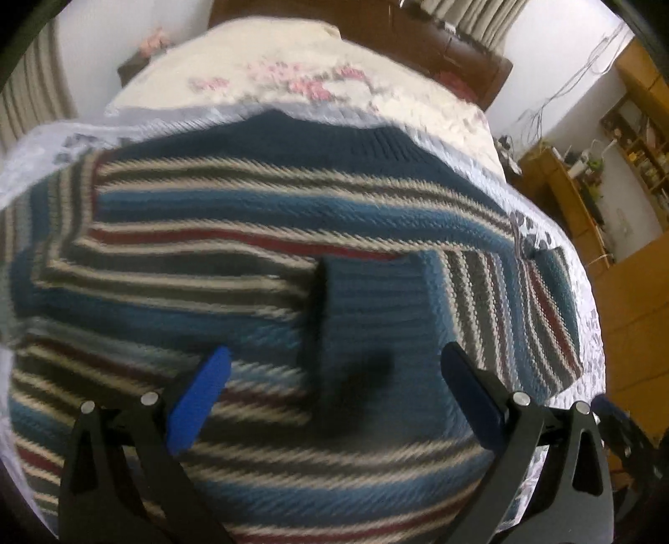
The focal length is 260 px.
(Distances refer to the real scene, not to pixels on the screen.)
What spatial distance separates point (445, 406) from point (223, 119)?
315mm

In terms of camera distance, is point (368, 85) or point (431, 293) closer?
point (431, 293)

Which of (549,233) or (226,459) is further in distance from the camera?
(549,233)

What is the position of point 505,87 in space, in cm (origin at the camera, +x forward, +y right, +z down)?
(113.7, 117.6, -130.7)

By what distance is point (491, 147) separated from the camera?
3.352ft

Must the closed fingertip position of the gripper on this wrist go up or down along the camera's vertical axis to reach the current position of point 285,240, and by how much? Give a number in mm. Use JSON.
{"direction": "up", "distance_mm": 57}

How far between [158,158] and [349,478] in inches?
10.58

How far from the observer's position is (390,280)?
6.23 inches

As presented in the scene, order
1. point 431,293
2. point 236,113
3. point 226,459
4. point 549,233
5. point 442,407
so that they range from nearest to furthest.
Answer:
point 226,459 → point 442,407 → point 431,293 → point 236,113 → point 549,233

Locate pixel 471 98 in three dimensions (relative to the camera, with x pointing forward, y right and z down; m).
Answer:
(1.153, 0.835, -1.096)

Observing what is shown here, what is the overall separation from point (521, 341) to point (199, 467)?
260mm

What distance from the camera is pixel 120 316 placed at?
124 mm

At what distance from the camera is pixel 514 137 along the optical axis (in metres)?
1.51

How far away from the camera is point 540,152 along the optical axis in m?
1.47

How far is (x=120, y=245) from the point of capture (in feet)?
0.48

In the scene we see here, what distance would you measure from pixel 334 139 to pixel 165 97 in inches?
26.23

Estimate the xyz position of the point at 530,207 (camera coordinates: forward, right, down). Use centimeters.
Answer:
(31.0, 30.4, -10.6)

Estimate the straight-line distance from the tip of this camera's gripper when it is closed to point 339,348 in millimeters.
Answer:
5

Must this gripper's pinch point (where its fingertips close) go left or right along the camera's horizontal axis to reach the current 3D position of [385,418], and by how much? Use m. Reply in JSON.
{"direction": "right", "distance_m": 0.027}

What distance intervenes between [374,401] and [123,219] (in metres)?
0.23

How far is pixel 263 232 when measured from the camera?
16.1 cm

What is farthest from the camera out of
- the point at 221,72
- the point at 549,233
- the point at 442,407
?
the point at 221,72

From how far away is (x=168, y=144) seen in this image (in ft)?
0.55

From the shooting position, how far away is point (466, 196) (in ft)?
0.71

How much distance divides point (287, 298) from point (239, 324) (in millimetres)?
31

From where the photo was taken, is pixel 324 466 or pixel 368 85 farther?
pixel 368 85

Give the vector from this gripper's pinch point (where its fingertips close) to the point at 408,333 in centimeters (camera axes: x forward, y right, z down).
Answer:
(1.7, 4.3, 0.0)
